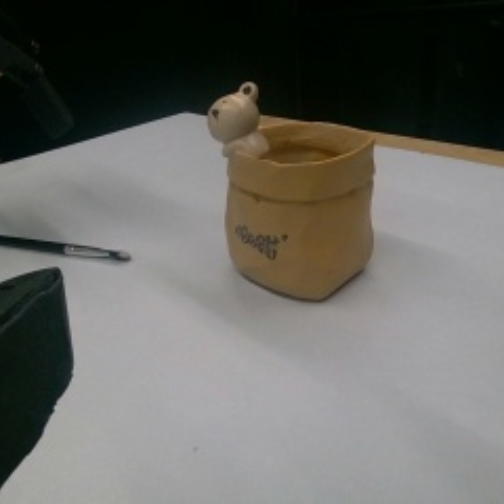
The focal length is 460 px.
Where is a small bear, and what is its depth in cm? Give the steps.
Position in the image: (232, 116)
Edge pixels: (208, 128), (260, 118)
Span in pixels = √((260 - 208)² + (128 - 118)²) = 53 px
Physical span ≈ 2.7 cm
Depth = focal length × physical span / span in pixels = 460 × 2.7 / 53 = 23.4 cm
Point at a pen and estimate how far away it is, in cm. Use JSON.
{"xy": [68, 248], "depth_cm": 32.1}
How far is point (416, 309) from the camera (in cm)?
22.9
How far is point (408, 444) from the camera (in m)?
0.164
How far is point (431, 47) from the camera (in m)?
1.369
